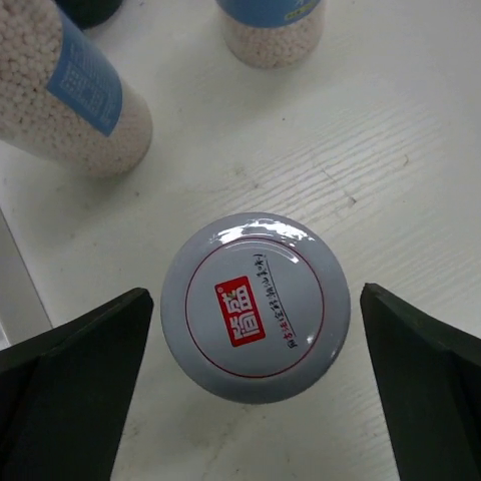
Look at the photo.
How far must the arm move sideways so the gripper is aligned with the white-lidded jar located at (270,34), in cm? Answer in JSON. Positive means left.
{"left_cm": -0.7}
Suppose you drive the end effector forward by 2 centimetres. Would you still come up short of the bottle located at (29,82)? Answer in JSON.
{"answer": true}
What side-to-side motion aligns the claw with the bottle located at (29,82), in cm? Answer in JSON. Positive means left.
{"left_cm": 7.6}
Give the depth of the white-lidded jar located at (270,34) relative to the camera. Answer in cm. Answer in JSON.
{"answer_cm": 19.9}
